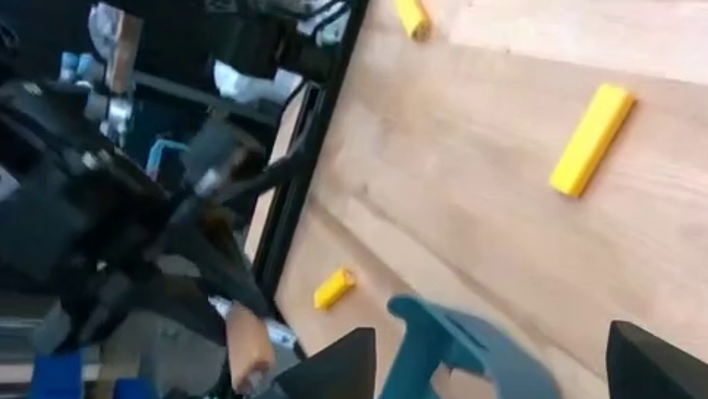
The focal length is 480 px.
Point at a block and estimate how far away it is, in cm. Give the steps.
Location: (613, 100)
Edge pixels: (562, 193), (619, 89)
Span in the image = sqrt((619 - 562)^2 + (193 - 89)^2) = 119 px
Physical span: about 7.6 cm
Distance from the camera = focal length * physical span / span in the image = 480 * 7.6 / 119 = 30.7 cm
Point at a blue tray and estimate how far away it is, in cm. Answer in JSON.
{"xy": [466, 342], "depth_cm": 30.1}
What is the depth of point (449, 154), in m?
0.458
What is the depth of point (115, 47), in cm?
217.6
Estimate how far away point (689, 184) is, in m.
0.280
